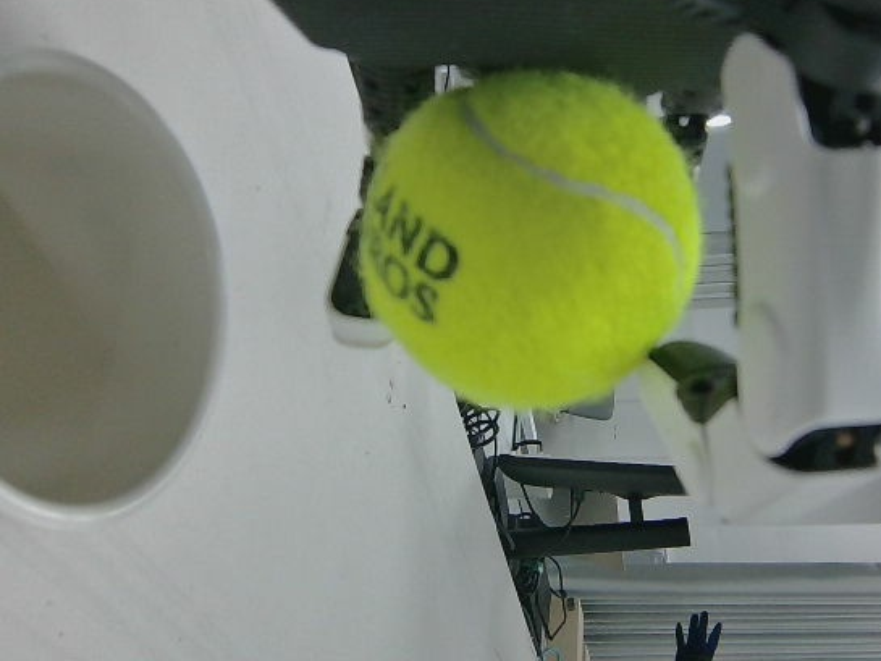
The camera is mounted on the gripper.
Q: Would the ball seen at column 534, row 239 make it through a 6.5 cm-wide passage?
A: Yes
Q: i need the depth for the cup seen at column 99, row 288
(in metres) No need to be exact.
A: It's 0.20 m away.
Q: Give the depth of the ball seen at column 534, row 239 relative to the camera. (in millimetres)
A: 101 mm or so.
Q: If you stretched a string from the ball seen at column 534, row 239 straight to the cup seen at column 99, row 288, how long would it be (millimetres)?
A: I get 150 mm.
